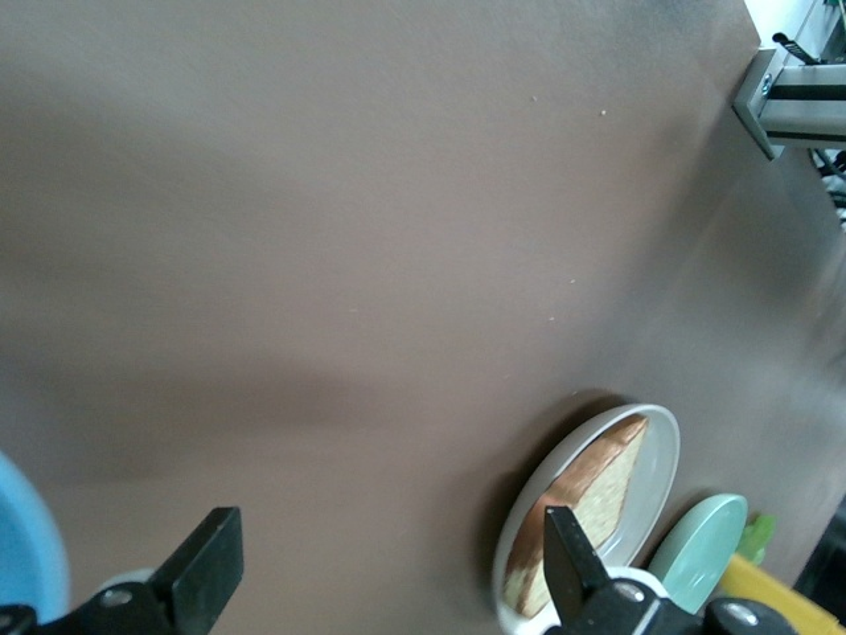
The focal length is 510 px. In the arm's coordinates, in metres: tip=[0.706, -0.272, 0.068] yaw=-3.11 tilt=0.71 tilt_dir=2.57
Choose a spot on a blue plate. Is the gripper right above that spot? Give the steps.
Blue plate: pixel (33, 572)
Spot straight below the gripper: (299, 404)
Error right in the picture: about -0.098 m
Error up in the picture: about -0.006 m
Picture right, in the arm's axes = (cos(yaw), sin(yaw)) = (cos(-3.11), sin(-3.11)) = (-1.000, -0.032)
Picture up, in the arm's axes = (-sin(yaw), cos(yaw)) = (0.032, -1.000)
Move = error right * picture right + error up * picture up = -0.098 * (-1.000, -0.032) + (-0.006) * (0.032, -1.000) = (0.098, 0.009) m
Goal = tip + move = (0.706, -0.272) + (0.098, 0.009) = (0.804, -0.263) m
Distance to move = sqrt(0.098^2 + 0.009^2) = 0.098 m
Lined up (within 0.02 m)? 0.098 >= 0.02, so no
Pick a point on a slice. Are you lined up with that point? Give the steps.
Slice: pixel (591, 486)
Spot straight below the gripper: (299, 404)
Error right in the picture: about 0.158 m
Error up in the picture: about -0.106 m
Picture right, in the arm's axes = (cos(yaw), sin(yaw)) = (cos(-3.11), sin(-3.11)) = (-1.000, -0.032)
Picture up, in the arm's axes = (-sin(yaw), cos(yaw)) = (0.032, -1.000)
Move = error right * picture right + error up * picture up = 0.158 * (-1.000, -0.032) + (-0.106) * (0.032, -1.000) = (-0.161, 0.101) m
Goal = tip + move = (0.706, -0.272) + (-0.161, 0.101) = (0.545, -0.171) m
Distance to move = sqrt((-0.161)^2 + 0.101^2) = 0.190 m
Lined up (within 0.02 m)? 0.190 >= 0.02, so no
